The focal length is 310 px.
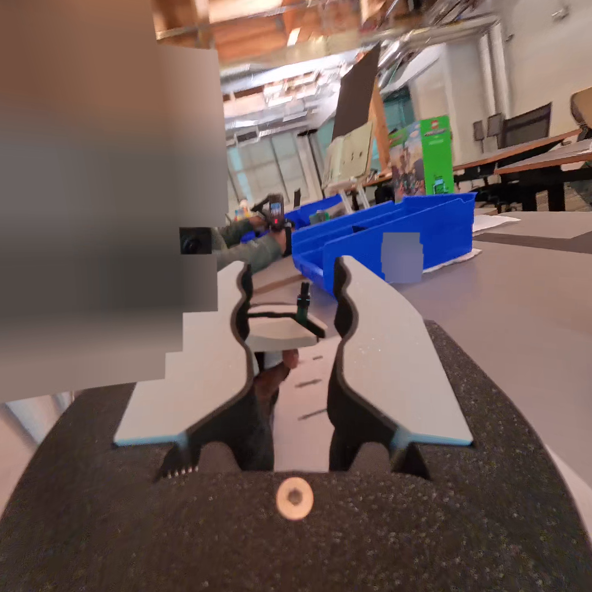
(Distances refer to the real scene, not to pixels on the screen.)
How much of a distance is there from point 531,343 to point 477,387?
0.271 meters

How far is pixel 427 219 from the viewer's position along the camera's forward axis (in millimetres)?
488

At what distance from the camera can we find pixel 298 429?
261mm

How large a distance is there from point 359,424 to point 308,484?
21 mm

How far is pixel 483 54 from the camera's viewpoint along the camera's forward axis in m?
4.765

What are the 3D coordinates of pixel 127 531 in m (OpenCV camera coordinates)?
(-0.025, 0.035, 0.047)

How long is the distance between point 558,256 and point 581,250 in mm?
32

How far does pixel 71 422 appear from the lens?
0.214ft

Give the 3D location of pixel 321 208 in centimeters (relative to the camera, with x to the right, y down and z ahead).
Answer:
(14.3, -47.6, 164.7)

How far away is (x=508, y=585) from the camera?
0.137 ft

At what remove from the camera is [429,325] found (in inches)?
3.58

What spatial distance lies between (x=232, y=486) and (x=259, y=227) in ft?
3.464

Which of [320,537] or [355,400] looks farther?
[355,400]

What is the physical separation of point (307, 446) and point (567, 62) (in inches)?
236.12

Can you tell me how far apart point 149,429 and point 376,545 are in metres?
0.047

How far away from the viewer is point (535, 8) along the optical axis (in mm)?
4052

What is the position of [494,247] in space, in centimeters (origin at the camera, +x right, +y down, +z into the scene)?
(35.4, -8.6, 54.0)

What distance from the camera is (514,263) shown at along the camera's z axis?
450mm

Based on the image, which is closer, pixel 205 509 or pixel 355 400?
pixel 205 509

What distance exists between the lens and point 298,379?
330mm
